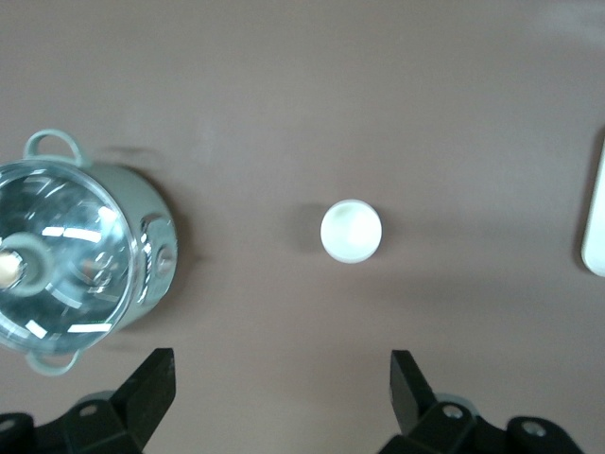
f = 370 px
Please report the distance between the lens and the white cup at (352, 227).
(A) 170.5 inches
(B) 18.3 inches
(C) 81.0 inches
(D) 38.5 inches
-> (B)
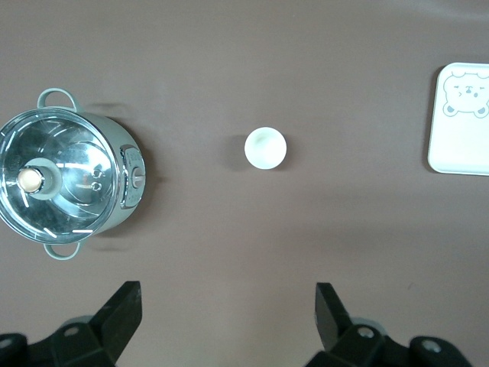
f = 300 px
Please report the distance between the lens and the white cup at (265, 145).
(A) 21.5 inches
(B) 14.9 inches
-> (A)
